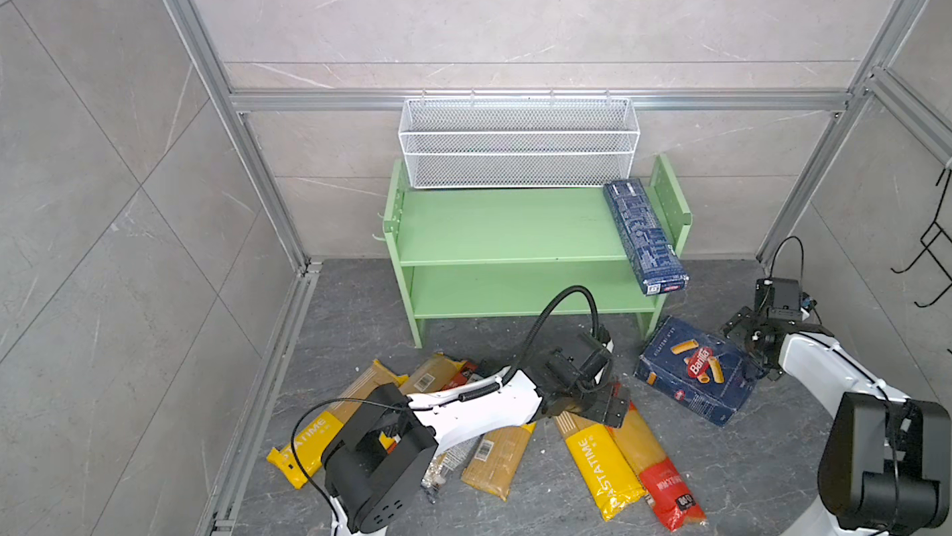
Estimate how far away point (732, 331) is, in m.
0.88
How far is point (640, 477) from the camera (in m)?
0.86
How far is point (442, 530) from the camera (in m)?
0.83
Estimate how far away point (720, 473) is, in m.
0.89
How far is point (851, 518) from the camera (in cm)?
48.7
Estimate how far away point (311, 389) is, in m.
1.00
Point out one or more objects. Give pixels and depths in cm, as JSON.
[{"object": "white wire mesh basket", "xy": [437, 151], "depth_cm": 101.9}]
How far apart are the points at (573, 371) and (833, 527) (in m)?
0.34
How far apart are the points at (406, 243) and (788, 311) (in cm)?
63.4
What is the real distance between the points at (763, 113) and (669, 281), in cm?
47.0
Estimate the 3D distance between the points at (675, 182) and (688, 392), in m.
0.39
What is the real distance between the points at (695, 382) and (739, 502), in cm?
21.8
